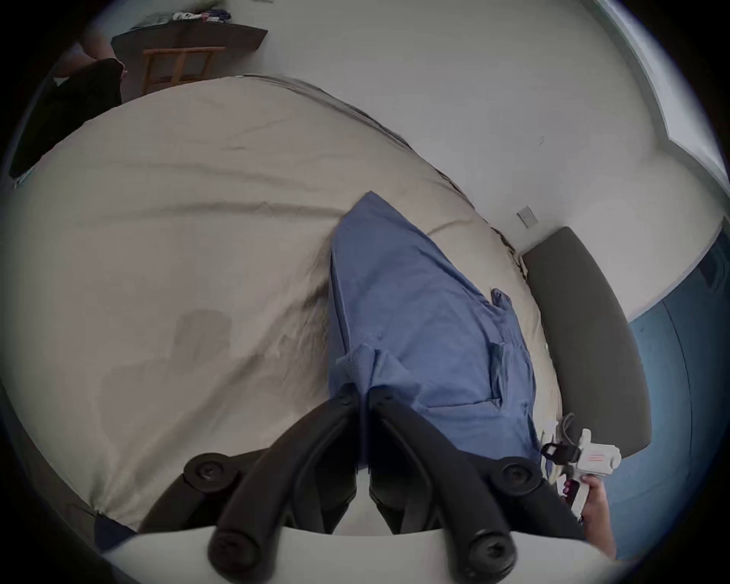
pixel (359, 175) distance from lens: 472mm
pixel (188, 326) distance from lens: 154mm
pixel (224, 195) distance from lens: 236mm
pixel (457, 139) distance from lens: 920mm
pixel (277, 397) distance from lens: 176mm
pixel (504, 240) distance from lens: 1293mm
